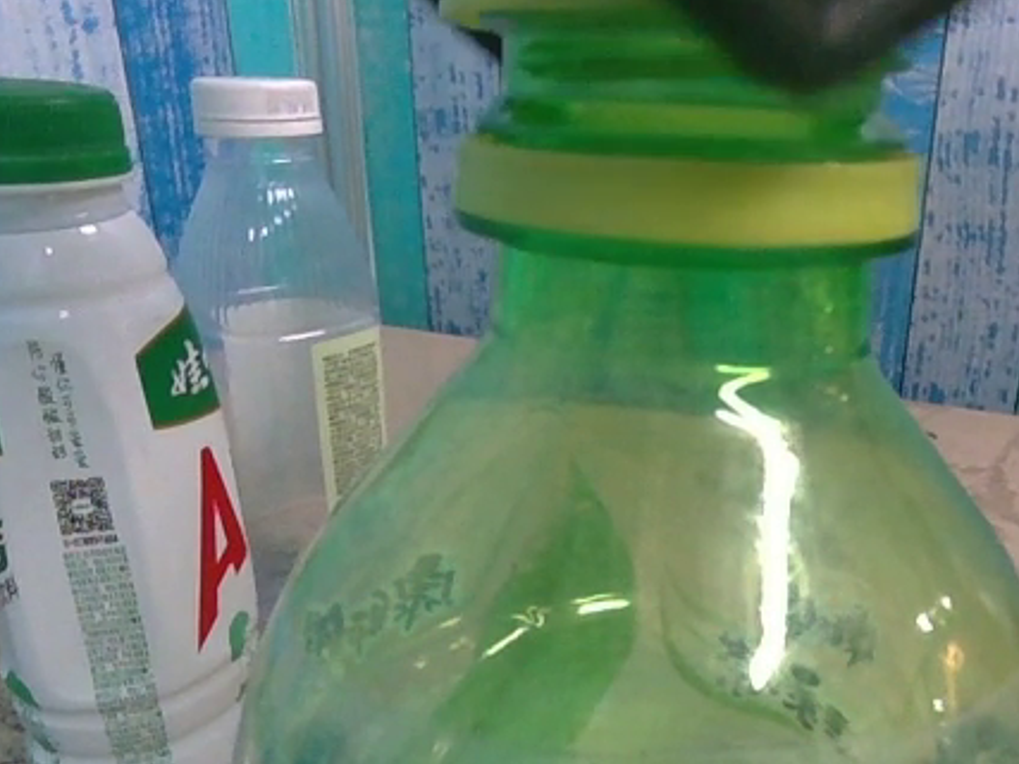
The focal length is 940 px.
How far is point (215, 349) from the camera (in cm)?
31.9
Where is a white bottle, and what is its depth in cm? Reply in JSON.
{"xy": [75, 490], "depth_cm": 21.1}
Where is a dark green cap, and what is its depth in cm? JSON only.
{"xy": [17, 125], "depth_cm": 19.2}
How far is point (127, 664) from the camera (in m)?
0.228
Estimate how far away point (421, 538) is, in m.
0.064
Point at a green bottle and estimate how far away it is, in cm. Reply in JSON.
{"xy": [657, 679], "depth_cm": 5.4}
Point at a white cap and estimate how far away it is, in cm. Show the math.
Pixel: (256, 103)
Opposite edges: (192, 108), (318, 108)
Size in the image = 318 − 192 = 126 px
Real size ≈ 3.9 cm
Depth = focal length × real size / size in the image = 940 × 3.9 / 126 = 29.1 cm
